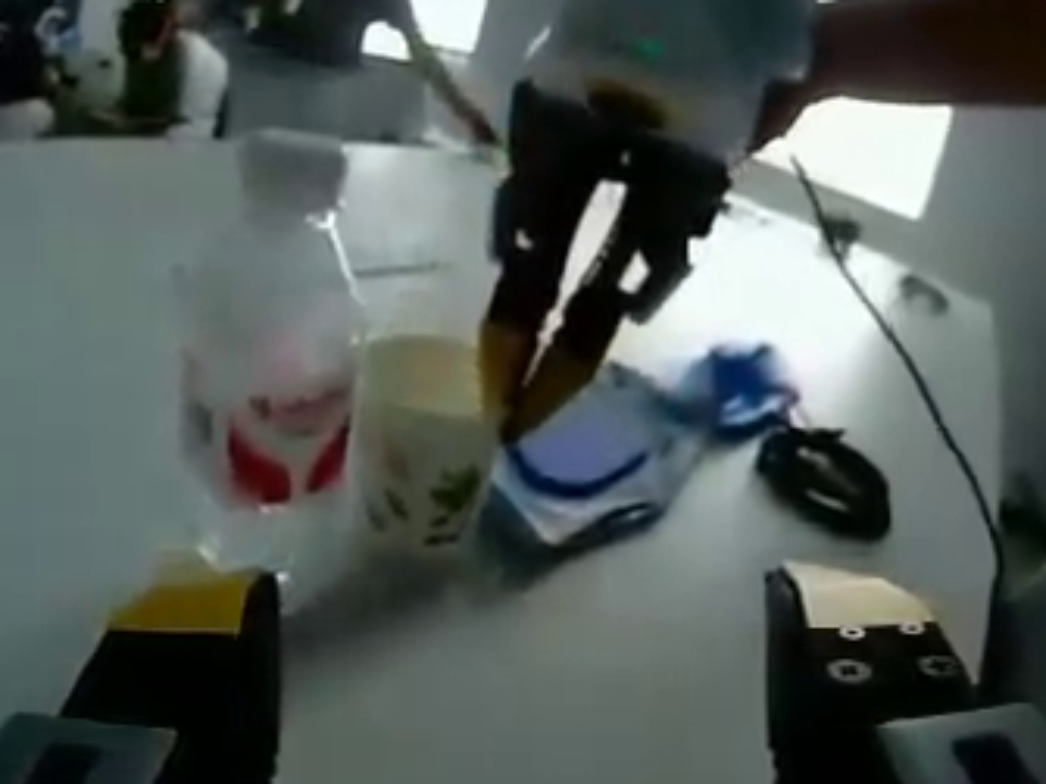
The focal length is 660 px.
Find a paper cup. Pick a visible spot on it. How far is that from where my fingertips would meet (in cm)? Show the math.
Where the fingertips would meet: pixel (493, 552), depth ≈ 12.4 cm
Paper cup: pixel (423, 445), depth ≈ 23.6 cm
Ahead = object depth − fingertip depth = 23.6 − 12.4 = 11.2 cm
Right of the fingertips ≈ -2.8 cm
Down from the fingertips ≈ 0.3 cm
Straight-line distance = √(ahead² + right² + down²) = √(11.2² + (-2.8)² + 0.3²) = 11.5 cm
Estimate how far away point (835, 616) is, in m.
0.085
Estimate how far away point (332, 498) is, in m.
0.224
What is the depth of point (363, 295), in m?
0.550
